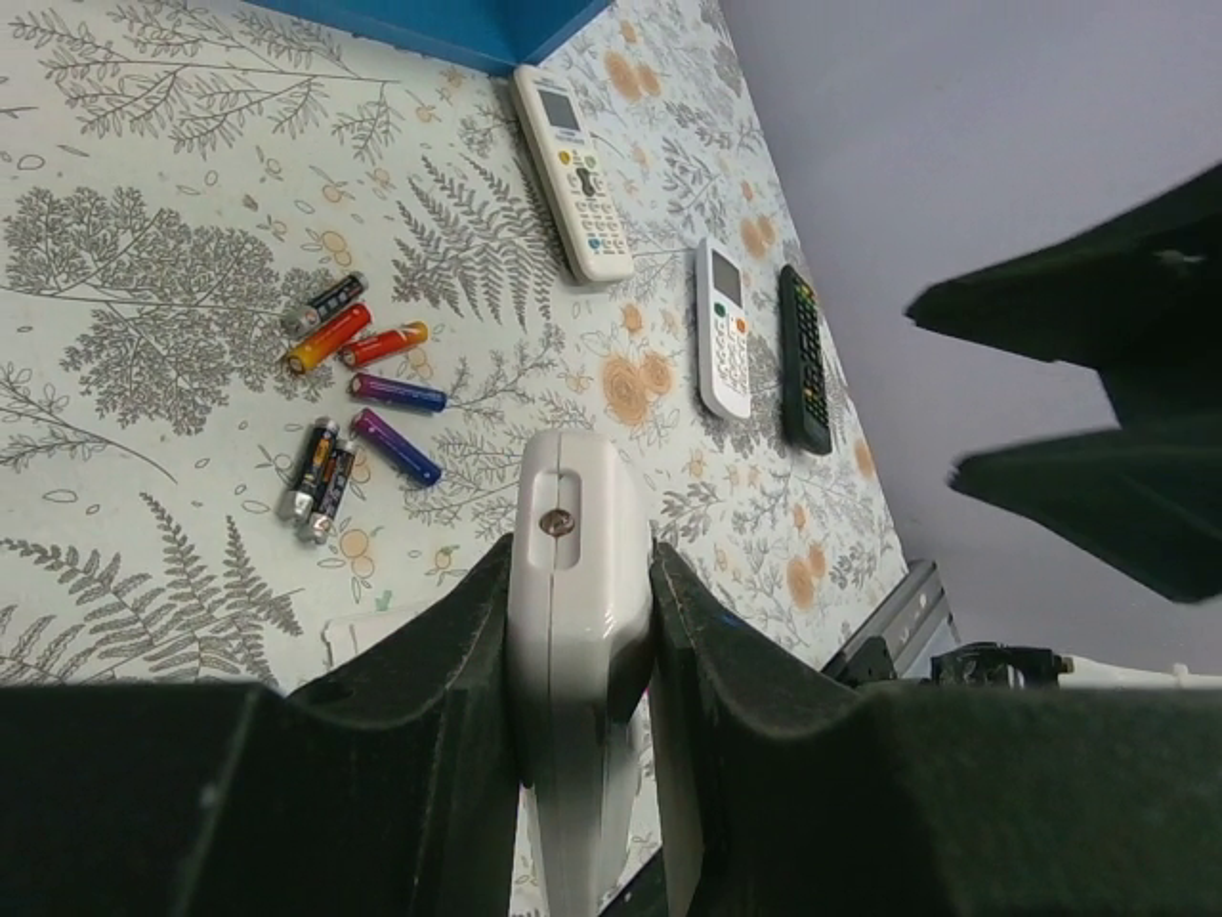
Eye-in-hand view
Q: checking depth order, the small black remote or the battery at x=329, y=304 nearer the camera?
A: battery
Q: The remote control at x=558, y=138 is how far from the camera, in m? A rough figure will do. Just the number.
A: 0.43
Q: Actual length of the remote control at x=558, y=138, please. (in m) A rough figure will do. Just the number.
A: 0.13
